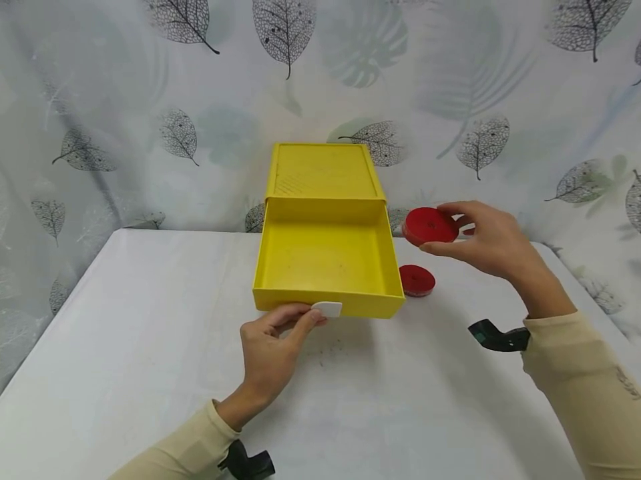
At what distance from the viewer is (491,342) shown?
1.309ft

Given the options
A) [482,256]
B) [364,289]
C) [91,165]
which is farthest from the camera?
[91,165]

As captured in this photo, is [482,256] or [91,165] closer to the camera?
[482,256]

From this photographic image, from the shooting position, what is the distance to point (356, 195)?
0.513 meters

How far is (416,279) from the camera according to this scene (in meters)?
0.642

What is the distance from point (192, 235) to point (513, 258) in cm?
61.1

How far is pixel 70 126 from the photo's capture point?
523 millimetres

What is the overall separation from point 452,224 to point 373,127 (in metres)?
0.267

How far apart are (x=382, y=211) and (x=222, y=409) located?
374mm

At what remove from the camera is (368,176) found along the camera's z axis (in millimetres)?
550

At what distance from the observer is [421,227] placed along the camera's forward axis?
472 mm

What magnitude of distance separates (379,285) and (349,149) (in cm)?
30.8

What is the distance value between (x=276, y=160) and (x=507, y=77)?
0.403 m

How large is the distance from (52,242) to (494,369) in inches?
31.23

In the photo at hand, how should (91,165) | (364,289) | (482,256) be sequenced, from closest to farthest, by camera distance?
(482,256) → (364,289) → (91,165)

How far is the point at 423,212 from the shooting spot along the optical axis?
48.5 cm

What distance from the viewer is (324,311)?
1.314 ft

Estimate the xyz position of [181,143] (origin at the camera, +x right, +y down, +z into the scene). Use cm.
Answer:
(-28.0, -21.9, 60.9)

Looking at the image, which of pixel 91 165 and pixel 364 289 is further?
pixel 91 165

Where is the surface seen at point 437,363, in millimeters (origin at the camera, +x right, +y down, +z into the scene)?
(186, 222, 536)

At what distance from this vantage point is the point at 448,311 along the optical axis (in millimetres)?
613

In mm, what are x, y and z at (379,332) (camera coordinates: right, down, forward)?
(101, 181, 572)
